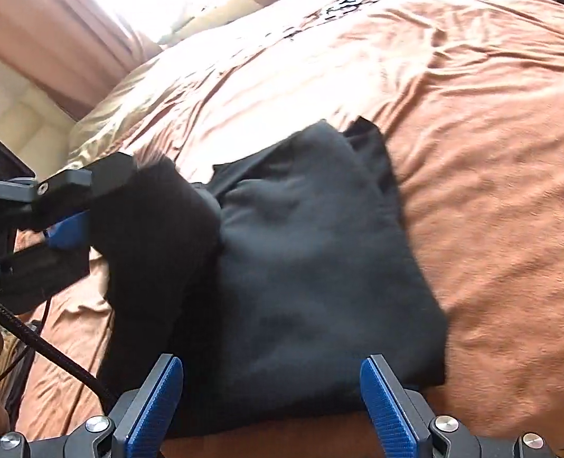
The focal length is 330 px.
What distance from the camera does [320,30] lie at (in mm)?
739

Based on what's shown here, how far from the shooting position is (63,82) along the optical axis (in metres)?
1.597

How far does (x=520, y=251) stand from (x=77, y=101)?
227.2 cm

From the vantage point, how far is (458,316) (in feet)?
0.695

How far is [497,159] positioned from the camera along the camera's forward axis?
0.876ft

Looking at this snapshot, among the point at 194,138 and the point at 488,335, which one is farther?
the point at 194,138

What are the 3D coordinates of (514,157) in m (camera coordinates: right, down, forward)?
(0.219, -0.077, 0.257)

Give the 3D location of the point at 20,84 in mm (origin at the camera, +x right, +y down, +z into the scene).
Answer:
(-1627, -1012, 1493)

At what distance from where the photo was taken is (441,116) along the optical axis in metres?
0.341

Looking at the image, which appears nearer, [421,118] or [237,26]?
[421,118]

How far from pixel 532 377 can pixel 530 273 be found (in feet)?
0.250

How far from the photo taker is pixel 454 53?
0.404 m

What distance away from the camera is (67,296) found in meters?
0.554

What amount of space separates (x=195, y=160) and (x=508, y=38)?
60.4 cm

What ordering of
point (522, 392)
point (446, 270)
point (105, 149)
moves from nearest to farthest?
point (522, 392)
point (446, 270)
point (105, 149)

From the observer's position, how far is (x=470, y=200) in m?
0.268

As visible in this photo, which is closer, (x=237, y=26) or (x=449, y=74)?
(x=449, y=74)

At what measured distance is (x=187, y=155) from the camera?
67.7 centimetres

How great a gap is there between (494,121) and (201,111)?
685 millimetres

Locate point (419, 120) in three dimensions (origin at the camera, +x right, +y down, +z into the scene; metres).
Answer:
(0.159, -0.132, 0.357)

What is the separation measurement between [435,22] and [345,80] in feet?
0.719

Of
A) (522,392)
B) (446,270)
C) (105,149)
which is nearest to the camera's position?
(522,392)

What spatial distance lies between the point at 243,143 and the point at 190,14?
181.6cm
